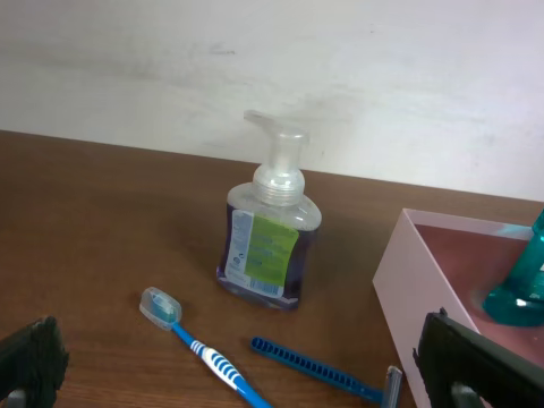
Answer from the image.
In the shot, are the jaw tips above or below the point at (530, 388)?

In the shot, the jaw tips are above the point at (530, 388).

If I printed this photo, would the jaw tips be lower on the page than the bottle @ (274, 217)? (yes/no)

Yes.

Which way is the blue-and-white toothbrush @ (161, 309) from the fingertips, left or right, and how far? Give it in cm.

Best guess: 6.8 centimeters left.

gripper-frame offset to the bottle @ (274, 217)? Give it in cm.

Move the gripper 2.4 centimeters right, 6.4 centimeters down and 18.6 centimeters forward.

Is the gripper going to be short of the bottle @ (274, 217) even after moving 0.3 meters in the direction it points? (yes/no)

No

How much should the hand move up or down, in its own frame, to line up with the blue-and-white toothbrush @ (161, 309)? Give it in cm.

It's 13.6 centimeters down in the gripper's frame.

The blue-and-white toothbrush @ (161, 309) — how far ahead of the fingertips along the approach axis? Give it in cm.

Around 16.0 centimeters forward.

